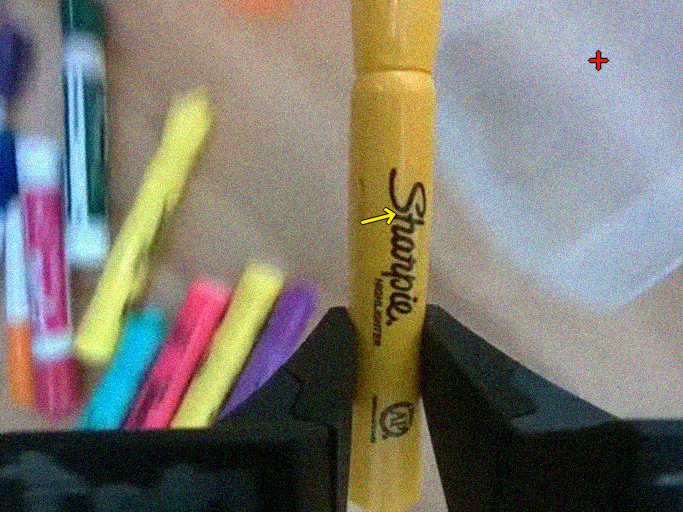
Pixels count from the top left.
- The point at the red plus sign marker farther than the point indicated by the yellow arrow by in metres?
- 0.129 metres.
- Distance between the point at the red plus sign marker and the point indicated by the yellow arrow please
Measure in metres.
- 0.191 metres.
